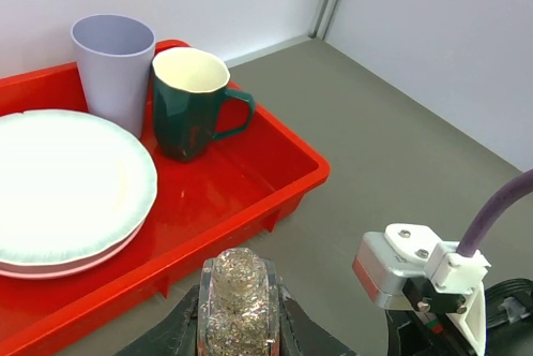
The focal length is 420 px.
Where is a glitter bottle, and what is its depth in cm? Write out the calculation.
Position in the image: (239, 339)
Endpoints: (197, 328), (279, 328)
Size in pixels = 279 − 197 = 82 px
True size ≈ 2.1 cm
Depth = focal length × true size ÷ size in pixels = 420 × 2.1 ÷ 82 = 10.8 cm
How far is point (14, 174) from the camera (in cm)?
42.1
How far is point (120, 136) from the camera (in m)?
0.460
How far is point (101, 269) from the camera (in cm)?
40.8
